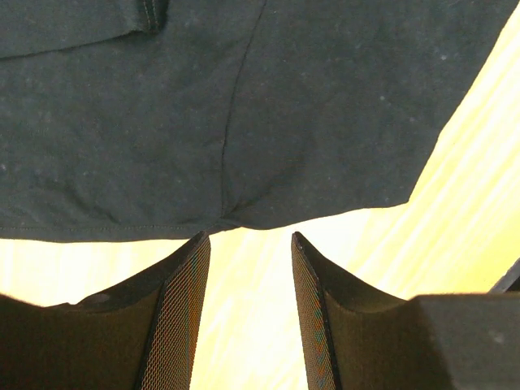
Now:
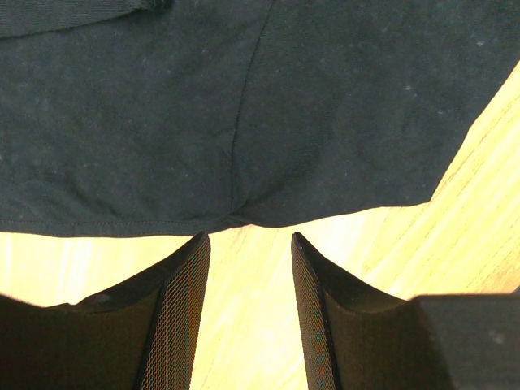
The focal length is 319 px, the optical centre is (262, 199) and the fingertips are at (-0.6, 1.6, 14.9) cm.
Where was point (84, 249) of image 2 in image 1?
[83, 253]
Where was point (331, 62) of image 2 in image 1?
[311, 75]
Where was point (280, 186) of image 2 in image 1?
[268, 190]
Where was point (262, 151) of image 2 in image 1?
[250, 158]
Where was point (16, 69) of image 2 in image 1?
[21, 85]
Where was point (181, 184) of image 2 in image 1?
[175, 189]
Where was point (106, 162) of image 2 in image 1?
[104, 170]
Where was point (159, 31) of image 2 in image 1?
[153, 49]
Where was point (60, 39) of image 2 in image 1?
[62, 57]
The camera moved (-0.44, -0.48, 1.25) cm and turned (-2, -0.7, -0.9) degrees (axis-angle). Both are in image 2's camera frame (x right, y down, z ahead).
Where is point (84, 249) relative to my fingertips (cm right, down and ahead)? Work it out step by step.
Same point in image 1: (83, 253)
Lens distortion: small
Without the rotation = (83, 253) rotated by (2, 0.7, 0.9) degrees = (88, 239)
Shift in y = 239 − 249 = -10 px
Pixels from centre = 239 − 199 = 40 px
Depth = (focal length × move down − pixels from centre × move ahead) / shift = (319 × (-0.48) − 40 × 1.25) / (-10) = (-153.12 − 50) / (-10) = -203.12 / (-10) = 20.3 cm
Right of the camera = (x − centre x) × depth / focal length = (84 − 262) × 20.3 / 319 = -11.3 cm
Down from the camera = (y − centre y) × depth / focal length = (249 − 199) × 20.3 / 319 = 3.2 cm
From the fingertips = (right, down, depth) − fingertips = (-11.3, 3.2, 20.3) − (-0.6, 1.6, 14.9) = (-10.7, 1.6, 5.4) cm
Between the fingers? no
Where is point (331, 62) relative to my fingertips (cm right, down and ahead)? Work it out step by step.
Same point in image 1: (311, 75)
Lens distortion: small
Without the rotation = (311, 75) rotated by (2, 0.7, 0.9) degrees = (318, 63)
Shift in x = 318 − 331 = -13 px
Pixels from centre = 318 − 262 = 56 px
Depth = (focal length × move right − pixels from centre × move ahead) / shift = (319 × (-0.44) − 56 × 1.25) / (-13) = (-140.36 − 70) / (-13) = -210.36 / (-13) = 16.2 cm
Right of the camera = (x − centre x) × depth / focal length = (331 − 262) × 16.2 / 319 = 3.5 cm
Down from the camera = (y − centre y) × depth / focal length = (62 − 199) × 16.2 / 319 = -7.0 cm
From the fingertips = (right, down, depth) − fingertips = (3.5, -7.0, 16.2) − (-0.6, 1.6, 14.9) = (4.1, -8.6, 1.3) cm
Between the fingers? no
